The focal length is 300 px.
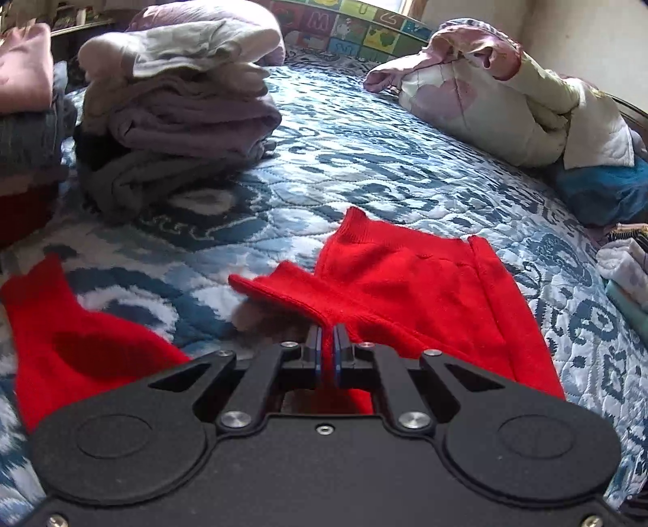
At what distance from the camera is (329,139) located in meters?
0.477

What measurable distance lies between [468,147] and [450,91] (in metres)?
0.181

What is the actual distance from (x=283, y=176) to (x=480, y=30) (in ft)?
2.426

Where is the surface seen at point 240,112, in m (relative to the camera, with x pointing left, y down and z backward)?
(0.086, -0.148, -0.270)

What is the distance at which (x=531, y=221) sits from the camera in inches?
19.43

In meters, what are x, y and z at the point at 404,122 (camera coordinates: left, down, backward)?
(-0.216, -0.377, -0.746)

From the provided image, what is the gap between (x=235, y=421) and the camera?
0.058m

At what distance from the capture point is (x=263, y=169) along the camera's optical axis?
1.121ft

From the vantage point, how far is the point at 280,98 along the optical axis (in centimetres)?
62.2

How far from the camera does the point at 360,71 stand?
1286 mm

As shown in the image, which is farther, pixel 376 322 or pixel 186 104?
pixel 186 104

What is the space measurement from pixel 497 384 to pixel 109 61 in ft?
0.999

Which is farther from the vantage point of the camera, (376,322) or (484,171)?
(484,171)

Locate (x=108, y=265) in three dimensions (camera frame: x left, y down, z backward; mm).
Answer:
(166, 4, -188)

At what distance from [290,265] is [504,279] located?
9.06 inches

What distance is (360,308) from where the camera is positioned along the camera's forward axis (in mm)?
201

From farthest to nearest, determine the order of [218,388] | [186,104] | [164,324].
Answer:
1. [186,104]
2. [164,324]
3. [218,388]

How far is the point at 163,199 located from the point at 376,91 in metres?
1.012

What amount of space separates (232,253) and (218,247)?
0.043ft

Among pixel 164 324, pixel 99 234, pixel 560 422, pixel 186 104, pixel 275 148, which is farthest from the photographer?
pixel 275 148

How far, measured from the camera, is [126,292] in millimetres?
178

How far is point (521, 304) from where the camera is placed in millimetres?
265

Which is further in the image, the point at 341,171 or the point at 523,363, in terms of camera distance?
the point at 341,171
